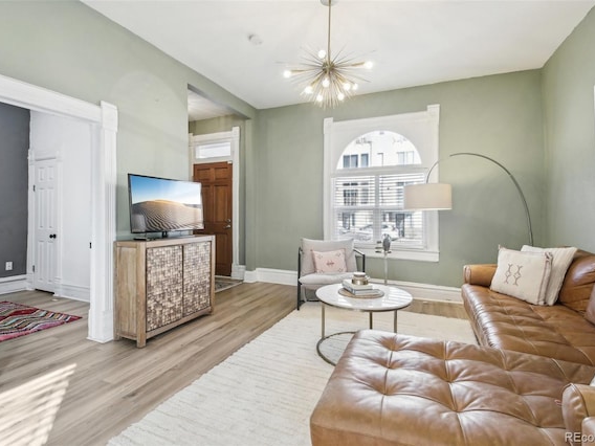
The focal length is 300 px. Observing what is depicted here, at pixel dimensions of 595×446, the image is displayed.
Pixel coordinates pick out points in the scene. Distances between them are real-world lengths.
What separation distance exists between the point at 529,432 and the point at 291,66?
396 centimetres

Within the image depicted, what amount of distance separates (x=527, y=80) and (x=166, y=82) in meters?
4.50

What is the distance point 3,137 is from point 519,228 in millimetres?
7469

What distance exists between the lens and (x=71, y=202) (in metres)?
4.31

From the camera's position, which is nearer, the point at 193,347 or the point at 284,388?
the point at 284,388

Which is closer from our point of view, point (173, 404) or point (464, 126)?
point (173, 404)

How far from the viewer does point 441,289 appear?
4201mm

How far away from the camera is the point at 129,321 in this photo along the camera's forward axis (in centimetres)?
276

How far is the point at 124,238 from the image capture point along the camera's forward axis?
302cm

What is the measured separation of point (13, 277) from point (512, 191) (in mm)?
7285

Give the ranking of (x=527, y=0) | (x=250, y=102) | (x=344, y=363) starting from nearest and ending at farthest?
(x=344, y=363)
(x=527, y=0)
(x=250, y=102)

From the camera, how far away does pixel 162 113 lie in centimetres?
344

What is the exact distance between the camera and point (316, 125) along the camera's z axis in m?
4.89

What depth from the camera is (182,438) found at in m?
1.59

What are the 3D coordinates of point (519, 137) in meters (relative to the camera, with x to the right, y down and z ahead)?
(2.87, -1.11, 3.88)

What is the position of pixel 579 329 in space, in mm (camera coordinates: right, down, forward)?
(1817, 684, 1931)

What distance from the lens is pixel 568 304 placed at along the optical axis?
2363mm

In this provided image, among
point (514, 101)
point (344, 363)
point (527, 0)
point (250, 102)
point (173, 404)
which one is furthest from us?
point (250, 102)

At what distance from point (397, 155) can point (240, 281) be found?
334 cm

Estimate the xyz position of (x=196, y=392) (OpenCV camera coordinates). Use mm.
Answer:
(-678, 1133, 2008)

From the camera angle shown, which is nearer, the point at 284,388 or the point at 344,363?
the point at 344,363

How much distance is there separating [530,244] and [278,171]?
3715 millimetres

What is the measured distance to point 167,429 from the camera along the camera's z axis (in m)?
1.65
